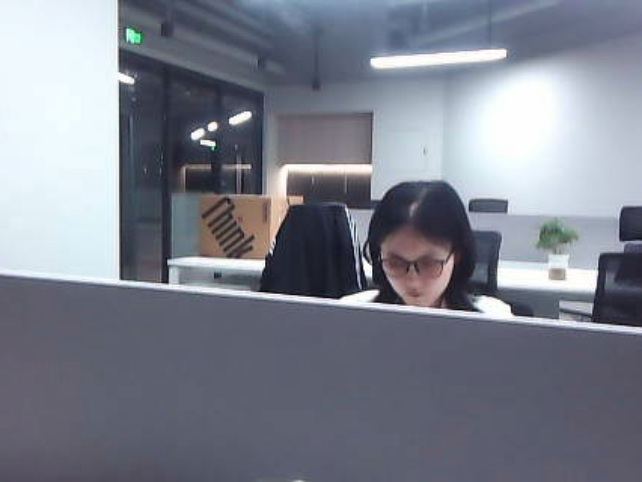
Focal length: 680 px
Relative to the camera, the grey partition @ column 329, row 430 sits at a depth of 75.5 centimeters.
The camera sees the spot at pixel column 256, row 475 at a depth of 79.6 centimeters.
Measured from the camera, the spot at pixel column 262, row 62 is 593.8 centimeters away.
From the viewpoint of this photo, the spot at pixel column 586, row 354 is 64.3 centimeters away.
In this image, the depth of the spot at pixel column 320, row 335 is roughly 75.1 centimeters.
Comparing the spot at pixel column 213, row 158 and the spot at pixel column 495, row 470, the smaller distance from the camera belongs to the spot at pixel column 495, row 470.
The estimated depth of the spot at pixel column 463, row 327 from the camera is 68.7 centimeters.
The distance separating the grey partition @ column 329, row 430 and the spot at pixel column 262, row 62 is roughly 549.7 centimeters.
